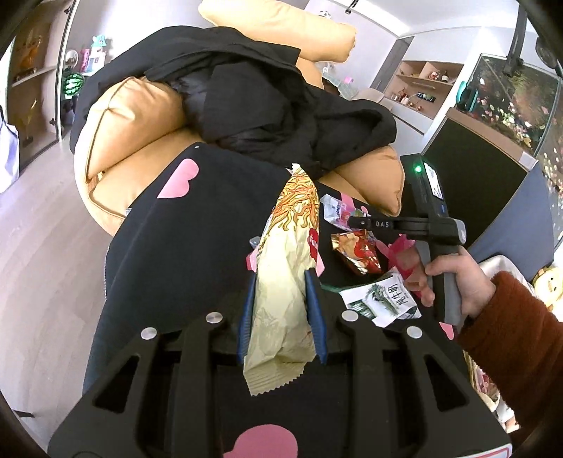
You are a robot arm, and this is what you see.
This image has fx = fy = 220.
At which pixel can you see a tan cushion seat, and how far away, in m? Format: JSON

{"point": [134, 141], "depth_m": 0.275}

How much is the distance from the surface at (339, 200) to the surface at (365, 114), in m? Format: JSON

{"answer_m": 0.232}

Locate a black jacket with one point. Format: JSON

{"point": [267, 99]}

Find a wrapper. Give the pixel, then the depth in m. Format: JSON

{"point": [334, 210], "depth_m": 0.334}

